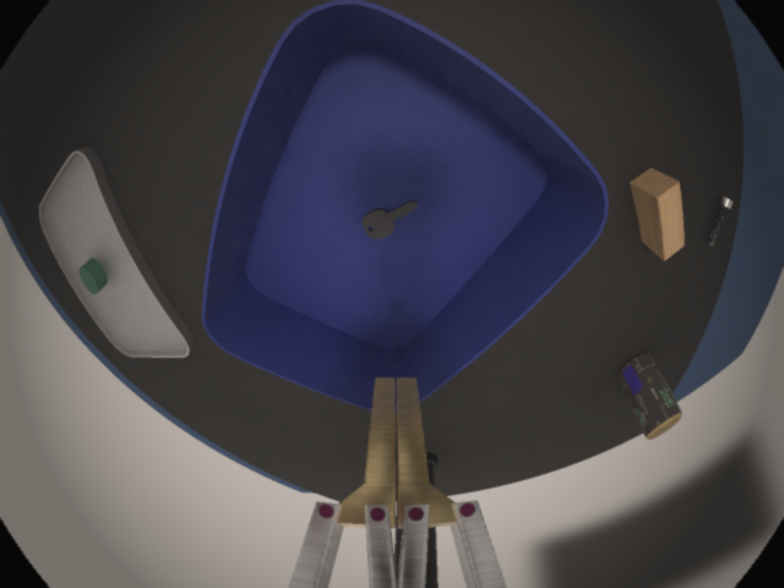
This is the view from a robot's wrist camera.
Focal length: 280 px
The key at (x=385, y=219) closer than 4 inches to the fingertips?
Nope.
Tell me how much farther the gripper must advance to line up with the tray at (x=101, y=243). (in inches)
5.6 inches.
How far left or right should I steer the arm to line up with the can at (x=649, y=396), in inches?
13.9 inches right.
How much do the fingers need to go left or right to get in line with the cylinder at (x=93, y=276), in inches?
15.5 inches left.
